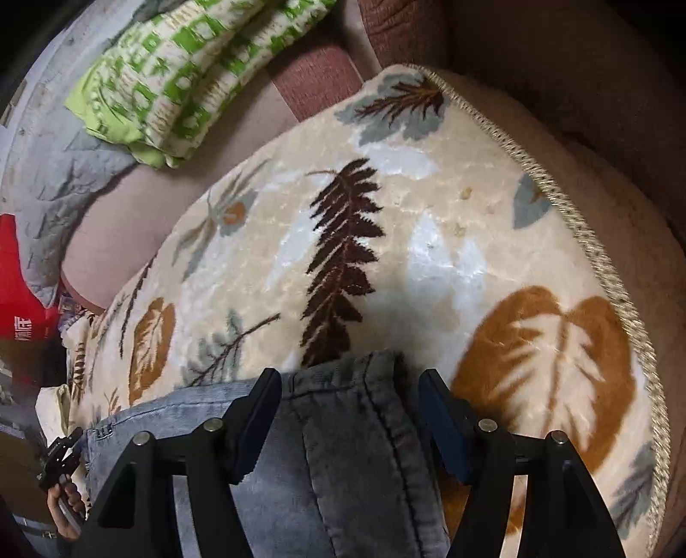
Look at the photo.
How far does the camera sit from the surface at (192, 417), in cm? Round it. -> About 17 cm.
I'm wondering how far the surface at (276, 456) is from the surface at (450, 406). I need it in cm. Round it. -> Around 11 cm.
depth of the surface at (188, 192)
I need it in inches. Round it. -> Maybe 13 in.
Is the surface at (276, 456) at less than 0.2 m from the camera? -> yep
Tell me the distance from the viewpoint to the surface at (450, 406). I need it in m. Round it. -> The surface at (450, 406) sits about 0.08 m away.
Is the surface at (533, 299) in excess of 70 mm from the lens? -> yep
